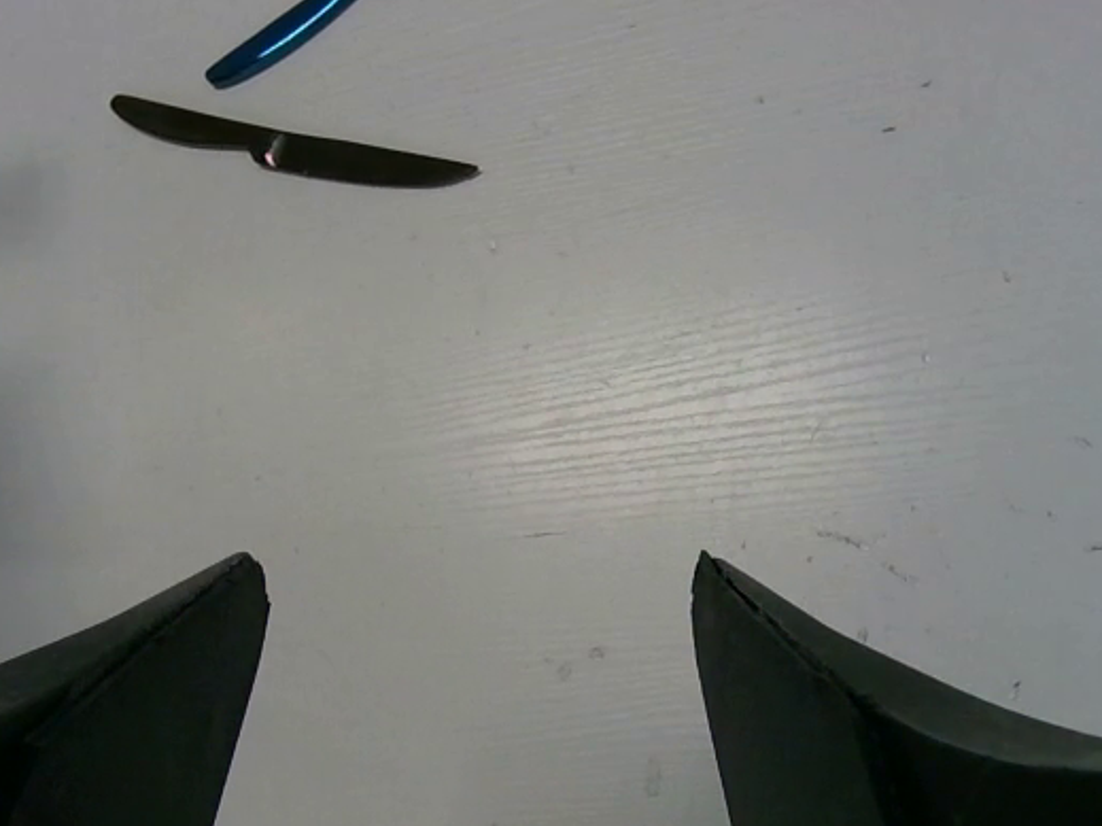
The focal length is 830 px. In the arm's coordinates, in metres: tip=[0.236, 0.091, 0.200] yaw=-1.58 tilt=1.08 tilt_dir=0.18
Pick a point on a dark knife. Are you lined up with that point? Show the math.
Dark knife: pixel (289, 149)
Spot straight below the gripper: (649, 601)
Error right in the picture ≈ -0.170 m
Error up in the picture ≈ 0.217 m
Picture right, in the arm's axes = (cos(yaw), sin(yaw)) = (cos(-1.58), sin(-1.58)) = (-0.009, -1.000)
Picture up, in the arm's axes = (-sin(yaw), cos(yaw)) = (1.000, -0.009)
Move = error right × picture right + error up × picture up = -0.170 × (-0.009, -1.000) + 0.217 × (1.000, -0.009) = (0.219, 0.168) m
Goal = tip + move = (0.236, 0.091) + (0.219, 0.168) = (0.455, 0.259) m
Distance to move = √(0.219² + 0.168²) = 0.276 m
Lined up (within 0.02 m)? 0.276 ≥ 0.02, so no
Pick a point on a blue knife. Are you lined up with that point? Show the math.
Blue knife: pixel (311, 15)
Spot straight below the gripper: (649, 601)
Error right in the picture ≈ -0.160 m
Error up in the picture ≈ 0.285 m
Picture right, in the arm's axes = (cos(yaw), sin(yaw)) = (cos(-1.58), sin(-1.58)) = (-0.009, -1.000)
Picture up, in the arm's axes = (-sin(yaw), cos(yaw)) = (1.000, -0.009)
Move = error right × picture right + error up × picture up = -0.160 × (-0.009, -1.000) + 0.285 × (1.000, -0.009) = (0.286, 0.157) m
Goal = tip + move = (0.236, 0.091) + (0.286, 0.157) = (0.522, 0.248) m
Distance to move = √(0.286² + 0.157²) = 0.326 m
Lined up (within 0.02 m)? 0.326 ≥ 0.02, so no
